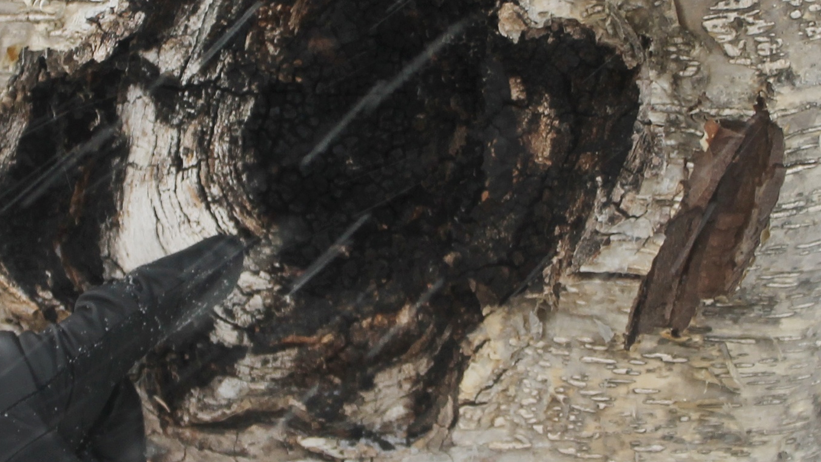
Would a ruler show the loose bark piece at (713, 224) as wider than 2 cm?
Yes.
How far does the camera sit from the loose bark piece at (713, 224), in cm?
52.3
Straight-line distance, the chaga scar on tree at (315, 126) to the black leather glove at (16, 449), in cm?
16.7
